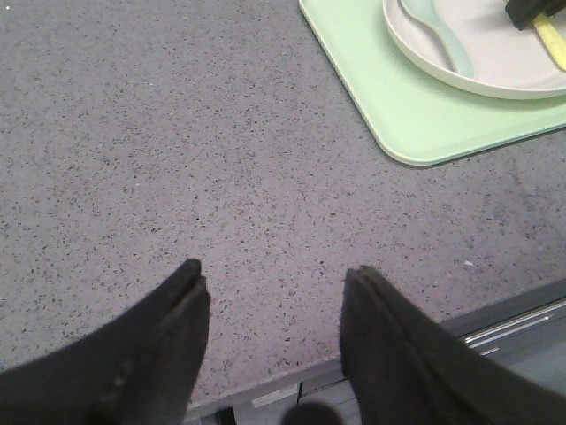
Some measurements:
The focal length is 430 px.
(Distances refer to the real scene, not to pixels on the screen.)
**Question:** Compute the norm of the vector from the spot at [27, 140] to the spot at [480, 184]. Roughly is fine. Write numbers in words.
**Answer:** three hundred eighty millimetres

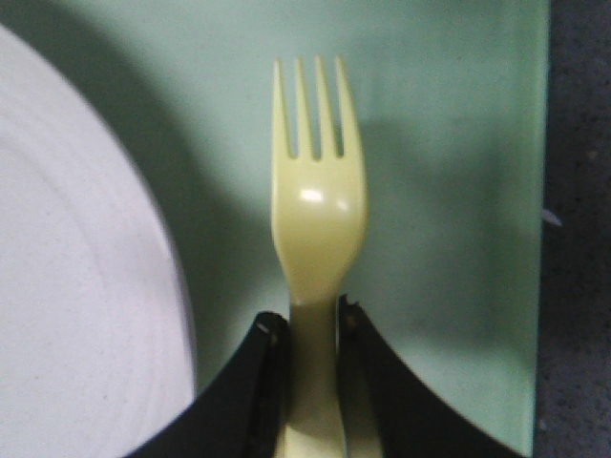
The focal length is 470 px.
**Question:** Compute the norm of the vector from the spot at [411, 218] to the spot at [335, 395]. Roughly is fine. Write numbers in words.
**Answer:** sixty-two millimetres

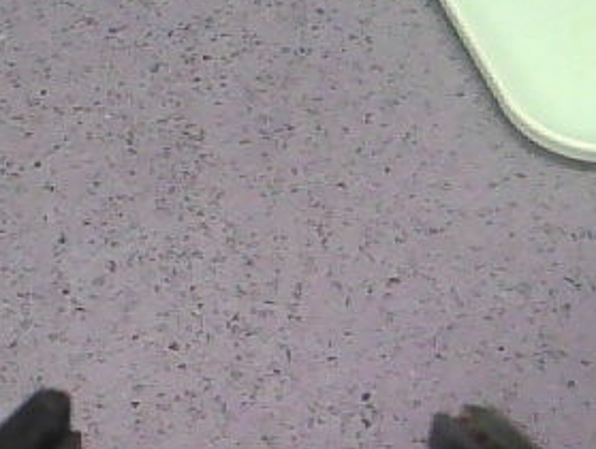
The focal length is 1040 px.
**Question:** Compute the norm of the vector from the spot at [171, 338] to the spot at [327, 41]. Roughly is fine. Write numbers in words.
**Answer:** one hundred thirty-three millimetres

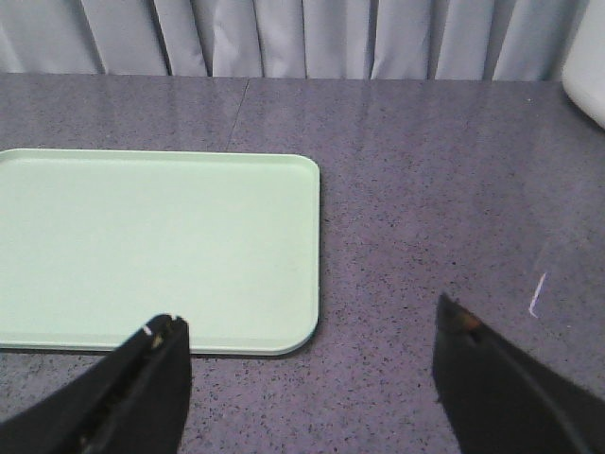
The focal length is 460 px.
**Question:** Compute the norm of the vector from the spot at [481, 228] to the spot at [391, 380]. Roughly is fine. Write numbers in words.
**Answer:** one hundred ninety-five millimetres

